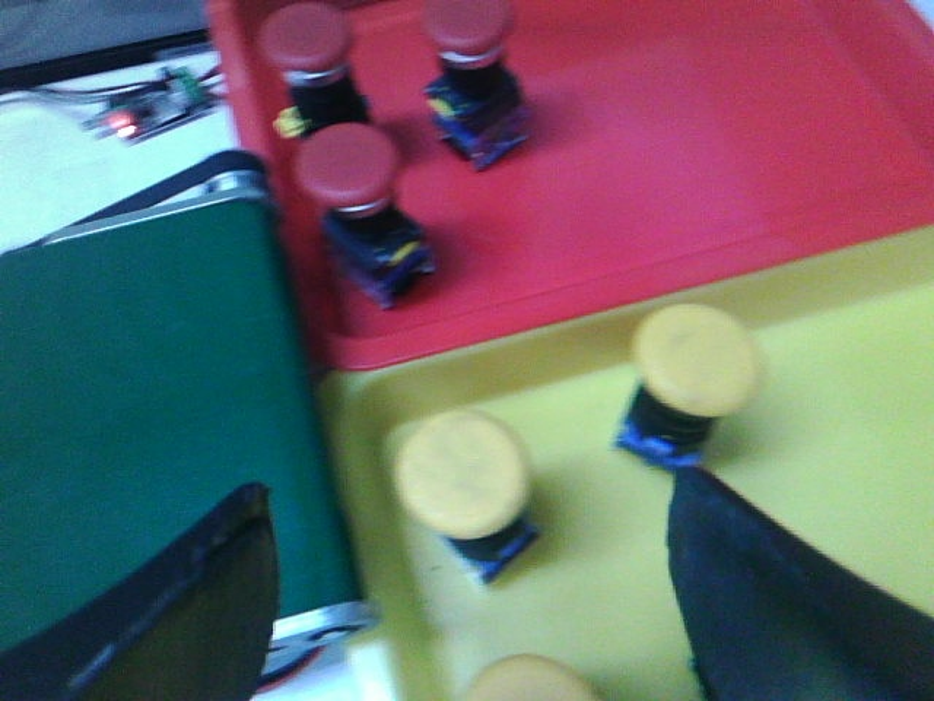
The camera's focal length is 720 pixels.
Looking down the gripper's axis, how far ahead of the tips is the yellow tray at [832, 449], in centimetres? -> Roughly 15.0 cm ahead of the tips.
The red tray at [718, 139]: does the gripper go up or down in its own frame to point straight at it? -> To aim directly at the red tray at [718, 139], the end effector must shift, in its own frame, up.
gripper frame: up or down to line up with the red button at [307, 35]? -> For pointing at the red button at [307, 35], the required vertical shift in the tool frame is up.
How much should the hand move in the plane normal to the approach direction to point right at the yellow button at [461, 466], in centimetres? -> Move the gripper 0.4 cm to the left and 3.6 cm down.
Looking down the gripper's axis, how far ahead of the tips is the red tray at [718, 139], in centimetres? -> Roughly 26.5 cm ahead of the tips.
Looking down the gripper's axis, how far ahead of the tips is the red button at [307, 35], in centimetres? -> Roughly 21.6 cm ahead of the tips.
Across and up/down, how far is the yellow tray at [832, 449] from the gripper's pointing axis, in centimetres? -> The in-plane displacement from the gripper axis to the yellow tray at [832, 449] amounts to 13.9 cm to the right and 6.9 cm down.
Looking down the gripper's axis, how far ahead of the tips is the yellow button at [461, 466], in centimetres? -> Roughly 8.0 cm ahead of the tips.
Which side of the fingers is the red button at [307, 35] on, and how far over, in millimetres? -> 67 mm to the left.
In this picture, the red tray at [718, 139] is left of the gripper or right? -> Right!
